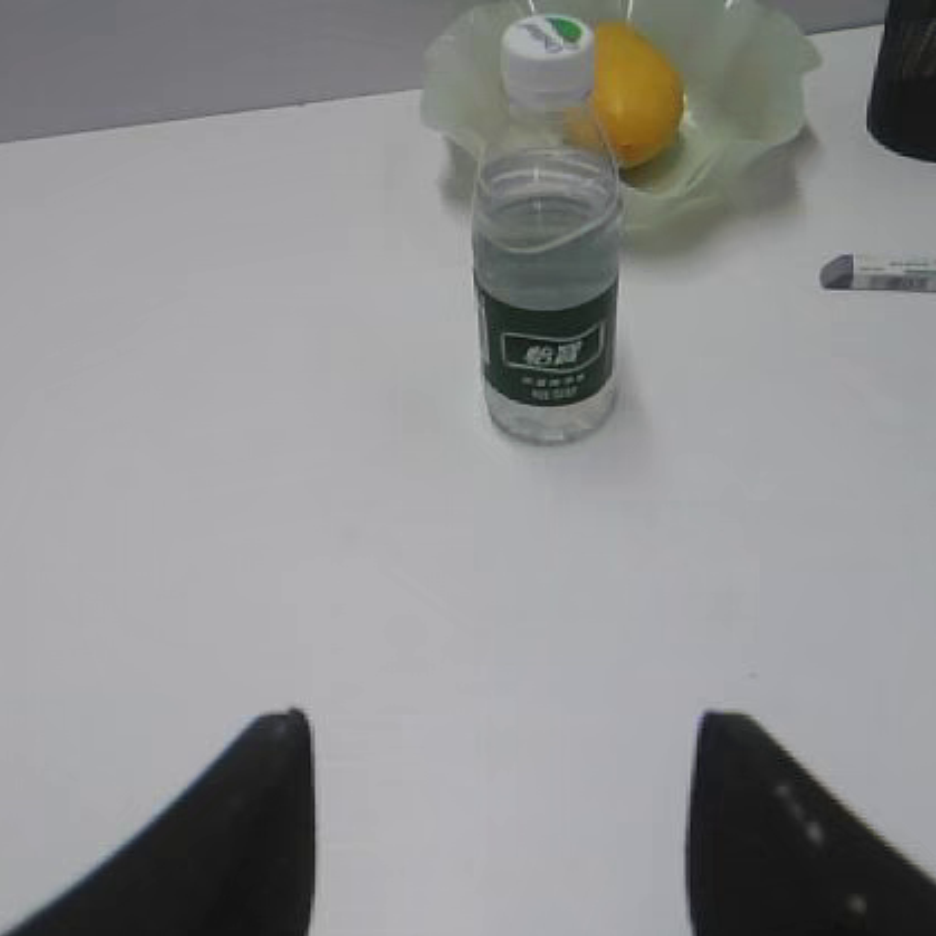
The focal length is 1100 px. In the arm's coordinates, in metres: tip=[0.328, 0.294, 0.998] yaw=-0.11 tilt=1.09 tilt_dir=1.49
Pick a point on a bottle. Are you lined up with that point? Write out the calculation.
Bottle: at (546, 190)
Spot straight below the gripper: below the image
Offset right in the image ≈ 0.015 m
Offset up in the image ≈ 0.296 m
Image right, in the arm's axes = (cos(yaw), sin(yaw)) = (cos(-0.11), sin(-0.11)) = (0.994, -0.110)
Image up, in the arm's axes = (-sin(yaw), cos(yaw)) = (0.110, 0.994)
Move = offset right × image right + offset up × image up = 0.015 × (0.994, -0.110) + 0.296 × (0.110, 0.994) = (0.047, 0.293) m
New position = tip + move = (0.328, 0.294) + (0.047, 0.293) = (0.375, 0.587) m
Distance to move = √(0.047² + 0.293²) = 0.297 m
Lined up (within 0.02 m)? 0.297 ≥ 0.02, so no
